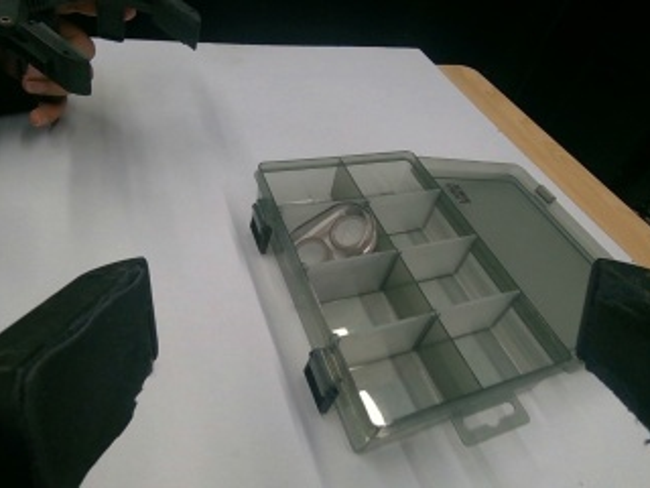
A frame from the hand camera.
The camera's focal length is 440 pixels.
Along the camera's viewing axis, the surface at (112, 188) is 33 centimeters out.
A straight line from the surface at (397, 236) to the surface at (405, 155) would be 7 centimeters long.
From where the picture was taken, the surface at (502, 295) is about 27 centimeters away.
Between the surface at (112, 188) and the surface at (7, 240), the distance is 8 centimeters.
